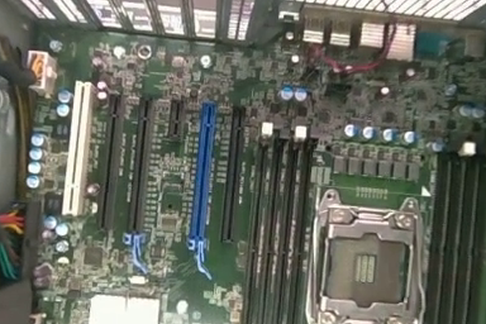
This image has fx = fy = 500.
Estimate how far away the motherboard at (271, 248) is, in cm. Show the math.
True span ≈ 26.2 cm
Endpoints: (42, 237), (433, 257)
Span in the image = √((433 - 42)² + (257 - 237)²) = 392 px
Depth = focal length × true span / span in the image = 500 × 26.2 / 392 = 33.4 cm
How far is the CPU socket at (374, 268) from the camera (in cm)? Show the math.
True span ≈ 7.7 cm
Endpoints: (310, 264), (420, 271)
Span in the image = √((420 - 310)² + (271 - 264)²) = 110 px
Depth = focal length × true span / span in the image = 500 × 7.7 / 110 = 35.0 cm
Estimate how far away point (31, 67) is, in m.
0.300
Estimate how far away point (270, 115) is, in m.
0.337
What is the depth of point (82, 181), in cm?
32.3
